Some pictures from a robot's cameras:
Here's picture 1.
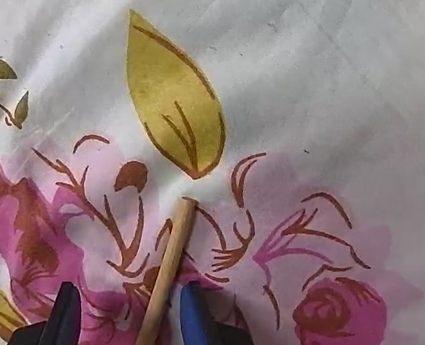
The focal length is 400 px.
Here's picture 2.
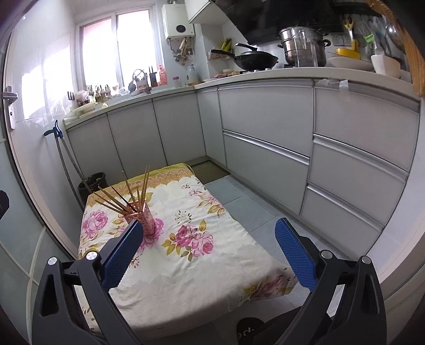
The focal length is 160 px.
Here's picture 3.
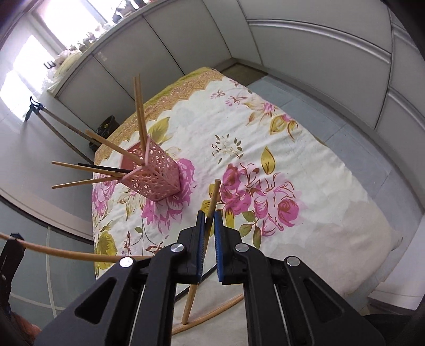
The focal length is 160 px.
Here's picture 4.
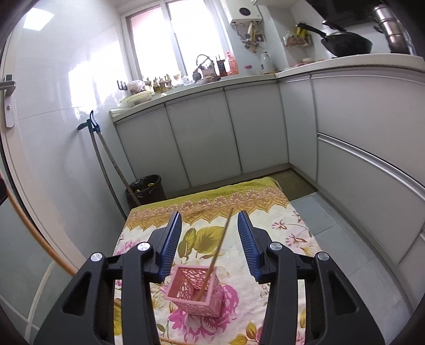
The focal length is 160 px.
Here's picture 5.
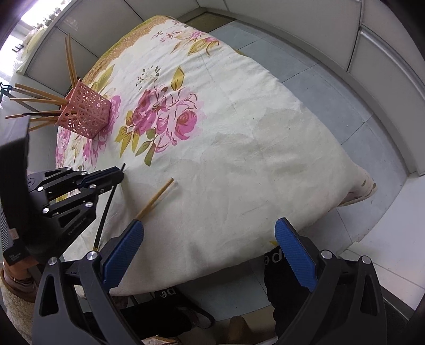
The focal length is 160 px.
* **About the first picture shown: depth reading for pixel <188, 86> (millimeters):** 114
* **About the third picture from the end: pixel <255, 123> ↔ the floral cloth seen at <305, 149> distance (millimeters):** 116
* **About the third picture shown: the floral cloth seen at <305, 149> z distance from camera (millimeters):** 234
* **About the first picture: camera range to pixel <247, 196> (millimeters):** 117
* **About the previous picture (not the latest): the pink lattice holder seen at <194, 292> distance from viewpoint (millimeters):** 279
